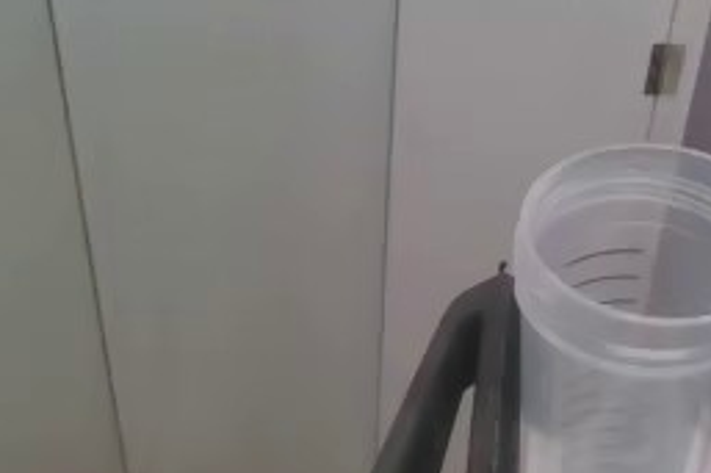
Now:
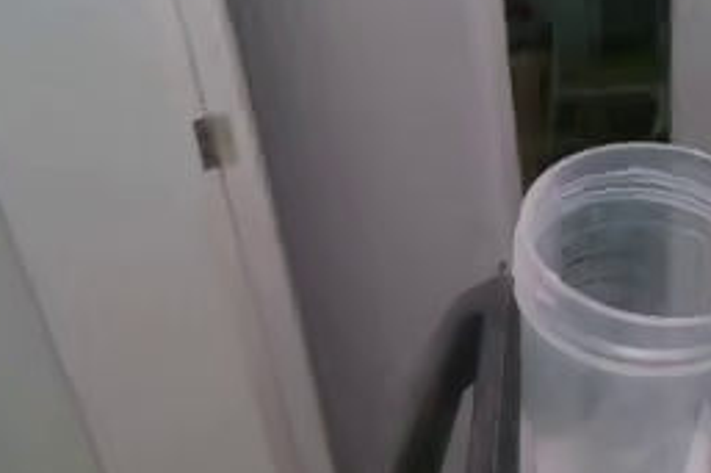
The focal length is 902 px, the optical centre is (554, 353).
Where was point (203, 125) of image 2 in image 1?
[661, 51]
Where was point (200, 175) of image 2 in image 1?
[636, 98]
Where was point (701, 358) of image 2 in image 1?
moved
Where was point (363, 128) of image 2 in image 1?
out of view
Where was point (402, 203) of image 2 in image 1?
out of view
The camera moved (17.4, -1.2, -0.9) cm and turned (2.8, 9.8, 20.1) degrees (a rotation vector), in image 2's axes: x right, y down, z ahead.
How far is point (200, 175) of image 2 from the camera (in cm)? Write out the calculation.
Same point in image 1: (636, 98)
Lens distortion: small
With the camera's turn undone = (636, 98) rotated by (-2.8, -9.8, -20.1) degrees = (400, 157)
Disparity in x = 400 - 200 = 200 px
Pixels from centre = 400 - 554 = -154 px
Depth = (focal length * move right - pixels from centre * move ahead) / disparity = (902 * 17.4 - (-154) * (-0.9)) / 200 = (15694.8 - 138.6) / 200 = 15556.2 / 200 = 77.8 cm
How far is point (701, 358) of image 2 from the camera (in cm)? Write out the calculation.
Same point in image 1: it moved, so can't triangulate
Depth by eye: about 11.1 cm
